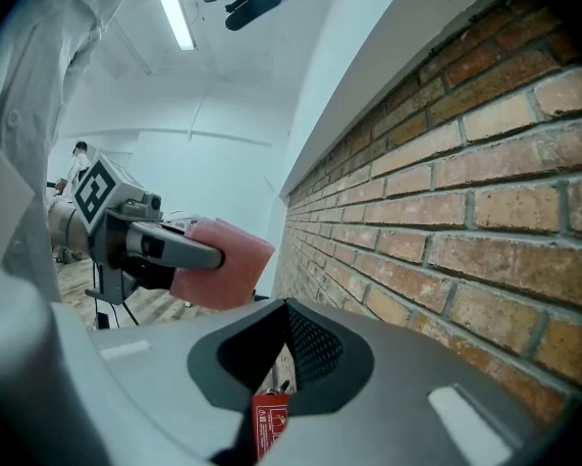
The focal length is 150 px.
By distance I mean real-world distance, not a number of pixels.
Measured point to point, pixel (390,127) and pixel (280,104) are 245.1 cm apart.
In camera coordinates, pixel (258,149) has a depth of 196.7 cm.
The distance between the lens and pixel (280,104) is 196.4 cm.
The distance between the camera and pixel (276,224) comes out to 196.6 cm.
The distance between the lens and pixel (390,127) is 29.2 cm.
